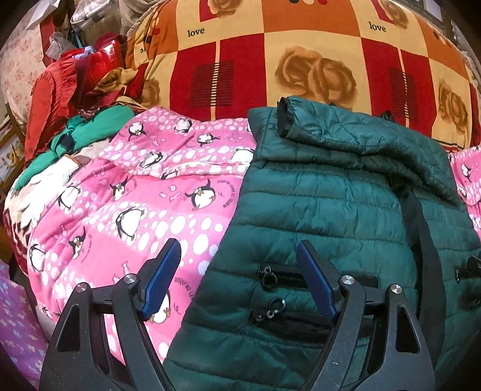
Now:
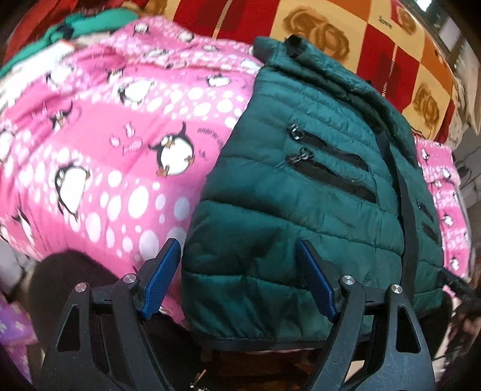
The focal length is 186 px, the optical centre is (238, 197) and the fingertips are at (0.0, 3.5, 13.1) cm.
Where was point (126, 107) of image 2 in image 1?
[123, 242]
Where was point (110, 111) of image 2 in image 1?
[111, 246]
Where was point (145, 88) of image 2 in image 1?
[136, 220]
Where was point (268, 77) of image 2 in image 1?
[253, 182]
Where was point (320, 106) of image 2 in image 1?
[320, 205]
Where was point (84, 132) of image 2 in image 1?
[95, 265]
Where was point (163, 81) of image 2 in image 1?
[153, 207]
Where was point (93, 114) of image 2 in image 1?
[100, 246]
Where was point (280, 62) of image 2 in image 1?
[267, 152]
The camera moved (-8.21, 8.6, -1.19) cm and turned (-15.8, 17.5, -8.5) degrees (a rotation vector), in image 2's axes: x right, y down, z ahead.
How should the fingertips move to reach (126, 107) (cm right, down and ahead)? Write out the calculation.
Same point in image 1: (123, 242)
Lens distortion: noticeable, but triangulation still works here
Corrected for the turn = (123, 242) rotated by (15.8, -17.5, 8.5) degrees = (23, 168)
Shift in x = 23 - 126 = -103 px
Pixels from centre = 23 - 238 = -215 px
Depth = (focal length * move right - pixels from centre * move ahead) / shift = (186 * (-8.21) - (-215) * (-1.19)) / (-103) = (-1527.06 - 255.85) / (-103) = -1782.91 / (-103) = 17.3 cm
Right of the camera: about -13.3 cm
Down from the camera: about -10.6 cm
From the fingertips = (right, down, depth) - fingertips = (-13.3, -10.6, 17.3) - (0.0, 3.5, 13.1) = (-13.3, -14.1, 4.2) cm
Between the fingers? no
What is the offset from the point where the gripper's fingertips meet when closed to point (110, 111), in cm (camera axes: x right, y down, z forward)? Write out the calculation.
Same point in image 1: (111, 246)
Lens distortion: noticeable, but triangulation still works here
Corrected for the turn = (111, 246) rotated by (15.8, -17.5, 8.5) degrees = (3, 171)
Shift in x = 3 - 110 = -107 px
Pixels from centre = 3 - 238 = -235 px
Depth = (focal length * move right - pixels from centre * move ahead) / shift = (186 * (-8.21) - (-235) * (-1.19)) / (-107) = (-1527.06 - 279.65) / (-107) = -1806.71 / (-107) = 16.9 cm
Right of the camera: about -15.5 cm
Down from the camera: about -10.5 cm
From the fingertips = (right, down, depth) - fingertips = (-15.5, -10.5, 16.9) - (0.0, 3.5, 13.1) = (-15.5, -14.0, 3.8) cm
Between the fingers? no
